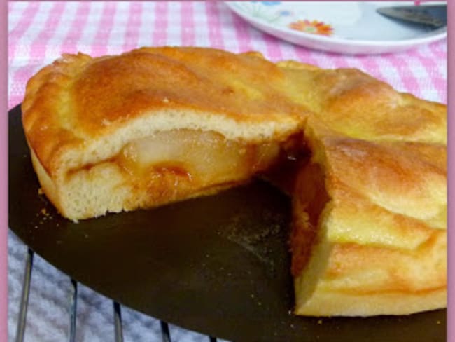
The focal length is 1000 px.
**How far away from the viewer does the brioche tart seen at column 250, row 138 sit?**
around 43.0 cm

